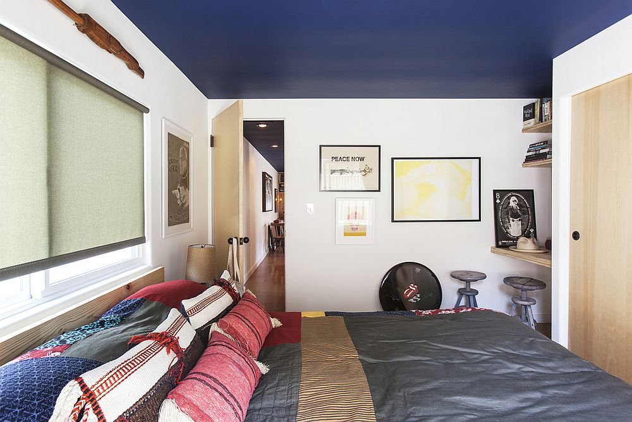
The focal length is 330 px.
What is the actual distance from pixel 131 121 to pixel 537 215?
4050mm

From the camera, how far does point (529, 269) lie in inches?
146

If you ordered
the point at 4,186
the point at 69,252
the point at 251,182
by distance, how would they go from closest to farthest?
the point at 4,186
the point at 69,252
the point at 251,182

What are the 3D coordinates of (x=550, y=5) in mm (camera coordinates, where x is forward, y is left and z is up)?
(1912, -1365, 1198)

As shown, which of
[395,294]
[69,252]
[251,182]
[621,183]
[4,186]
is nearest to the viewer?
[4,186]

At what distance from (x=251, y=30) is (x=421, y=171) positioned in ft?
7.52

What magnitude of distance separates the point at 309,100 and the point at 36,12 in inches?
101

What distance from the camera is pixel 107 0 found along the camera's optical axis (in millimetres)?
1771

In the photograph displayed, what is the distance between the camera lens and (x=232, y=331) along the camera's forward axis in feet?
4.87

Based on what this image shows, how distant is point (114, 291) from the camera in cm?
167

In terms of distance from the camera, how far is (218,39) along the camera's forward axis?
7.43 feet

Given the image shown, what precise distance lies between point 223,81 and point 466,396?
3011 millimetres

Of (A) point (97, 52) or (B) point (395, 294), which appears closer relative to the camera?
(A) point (97, 52)

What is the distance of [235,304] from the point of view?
1794 mm

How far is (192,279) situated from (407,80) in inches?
100

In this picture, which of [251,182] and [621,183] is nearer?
[621,183]

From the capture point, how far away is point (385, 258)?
3.66m

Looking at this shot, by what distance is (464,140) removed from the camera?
12.0 feet

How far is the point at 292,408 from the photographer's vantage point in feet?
3.92

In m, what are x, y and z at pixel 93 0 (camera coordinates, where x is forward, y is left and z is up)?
(1.66, 1.13, 1.06)

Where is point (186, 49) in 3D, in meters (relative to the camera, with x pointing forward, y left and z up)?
(2.41, 0.95, 1.18)

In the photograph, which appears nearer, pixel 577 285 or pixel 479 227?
pixel 577 285

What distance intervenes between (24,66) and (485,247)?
3.99 metres
